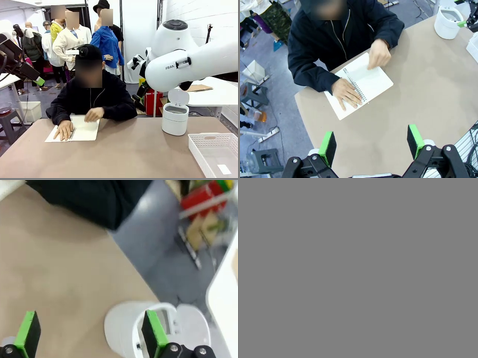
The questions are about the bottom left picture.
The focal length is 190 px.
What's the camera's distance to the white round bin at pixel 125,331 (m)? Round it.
Approximately 0.35 m
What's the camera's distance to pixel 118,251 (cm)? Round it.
Approximately 49 cm
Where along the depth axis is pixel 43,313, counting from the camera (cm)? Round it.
Approximately 38 cm
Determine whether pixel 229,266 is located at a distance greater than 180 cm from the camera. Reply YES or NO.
NO
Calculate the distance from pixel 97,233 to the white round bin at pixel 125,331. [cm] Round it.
Approximately 25 cm
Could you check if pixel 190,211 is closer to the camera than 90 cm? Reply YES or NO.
NO
